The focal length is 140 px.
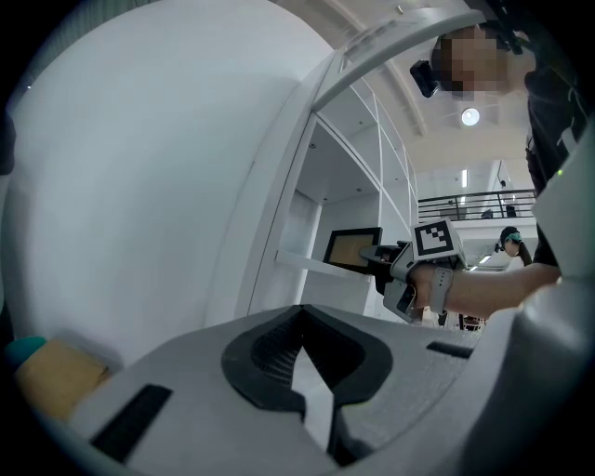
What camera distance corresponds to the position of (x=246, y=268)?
0.446ft

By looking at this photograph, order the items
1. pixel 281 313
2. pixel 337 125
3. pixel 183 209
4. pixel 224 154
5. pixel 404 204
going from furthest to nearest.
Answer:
pixel 404 204 → pixel 337 125 → pixel 224 154 → pixel 183 209 → pixel 281 313

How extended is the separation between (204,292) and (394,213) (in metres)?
0.643

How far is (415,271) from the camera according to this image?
0.174 m

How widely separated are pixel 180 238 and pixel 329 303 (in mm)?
415

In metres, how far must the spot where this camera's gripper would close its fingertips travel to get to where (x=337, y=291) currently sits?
0.283

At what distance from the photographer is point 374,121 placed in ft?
1.352

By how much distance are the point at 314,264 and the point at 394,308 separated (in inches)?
5.80

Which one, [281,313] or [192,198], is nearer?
[281,313]

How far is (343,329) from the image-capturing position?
0.224ft

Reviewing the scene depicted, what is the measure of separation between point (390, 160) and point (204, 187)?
77.6cm

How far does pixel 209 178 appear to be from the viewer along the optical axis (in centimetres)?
31.3

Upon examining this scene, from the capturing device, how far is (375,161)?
1.266ft

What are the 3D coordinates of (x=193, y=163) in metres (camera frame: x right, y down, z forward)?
(-0.269, -0.190, 0.287)

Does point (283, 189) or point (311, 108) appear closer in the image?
point (283, 189)

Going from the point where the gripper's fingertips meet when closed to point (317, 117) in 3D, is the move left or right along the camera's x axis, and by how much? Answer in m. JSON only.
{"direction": "right", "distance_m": 0.026}

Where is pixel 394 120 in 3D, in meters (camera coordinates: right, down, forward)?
(3.400, -4.144, 3.529)

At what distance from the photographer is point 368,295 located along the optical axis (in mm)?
295

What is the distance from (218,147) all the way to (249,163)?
3.90 inches

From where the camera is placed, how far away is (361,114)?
40.5 cm

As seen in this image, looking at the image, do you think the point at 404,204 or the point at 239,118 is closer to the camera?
the point at 239,118

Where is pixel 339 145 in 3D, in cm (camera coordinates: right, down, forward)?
(8.1, -18.1, 24.3)

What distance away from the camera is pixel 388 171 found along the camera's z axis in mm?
638

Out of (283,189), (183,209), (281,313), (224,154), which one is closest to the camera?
(281,313)

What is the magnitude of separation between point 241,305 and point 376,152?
542 mm

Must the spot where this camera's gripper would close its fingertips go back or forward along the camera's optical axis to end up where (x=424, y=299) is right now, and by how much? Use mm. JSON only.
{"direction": "forward", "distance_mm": 45}

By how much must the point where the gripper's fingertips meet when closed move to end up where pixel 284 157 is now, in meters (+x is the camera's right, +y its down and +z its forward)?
(-0.027, -0.155, 0.055)
